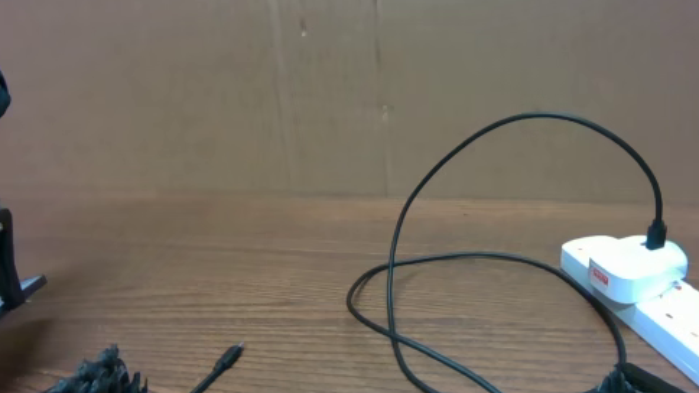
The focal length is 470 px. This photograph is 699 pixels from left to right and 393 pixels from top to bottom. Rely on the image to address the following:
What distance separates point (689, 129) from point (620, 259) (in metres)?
0.265

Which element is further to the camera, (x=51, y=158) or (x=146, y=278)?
(x=51, y=158)

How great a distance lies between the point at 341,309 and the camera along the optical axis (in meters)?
0.427

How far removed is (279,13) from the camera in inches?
24.18

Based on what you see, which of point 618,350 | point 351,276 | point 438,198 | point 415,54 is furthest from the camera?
point 438,198

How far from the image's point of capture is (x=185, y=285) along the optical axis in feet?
1.626

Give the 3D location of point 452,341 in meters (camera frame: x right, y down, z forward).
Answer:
(0.084, 0.117, 0.370)

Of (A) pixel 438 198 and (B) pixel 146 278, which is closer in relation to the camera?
(B) pixel 146 278

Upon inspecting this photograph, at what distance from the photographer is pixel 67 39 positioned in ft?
2.391

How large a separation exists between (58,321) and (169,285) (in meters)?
0.103

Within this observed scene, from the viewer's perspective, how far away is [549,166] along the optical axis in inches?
22.72

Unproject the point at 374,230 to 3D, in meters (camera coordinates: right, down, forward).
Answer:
(0.031, 0.041, 0.566)

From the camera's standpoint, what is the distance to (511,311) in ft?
1.300

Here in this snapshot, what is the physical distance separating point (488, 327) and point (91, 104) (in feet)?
2.261

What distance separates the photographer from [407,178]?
64.2 centimetres

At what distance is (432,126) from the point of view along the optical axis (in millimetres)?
605

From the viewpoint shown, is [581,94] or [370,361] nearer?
[370,361]

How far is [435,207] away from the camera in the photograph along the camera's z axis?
0.609 m

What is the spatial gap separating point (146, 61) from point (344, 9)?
1.018 ft

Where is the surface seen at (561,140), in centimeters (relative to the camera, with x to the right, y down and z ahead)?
(26.0, -6.8, 56.2)

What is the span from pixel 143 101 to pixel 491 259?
0.560 meters

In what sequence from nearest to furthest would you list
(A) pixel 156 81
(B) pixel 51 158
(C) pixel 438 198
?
(C) pixel 438 198, (A) pixel 156 81, (B) pixel 51 158

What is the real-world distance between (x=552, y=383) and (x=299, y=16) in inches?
19.94
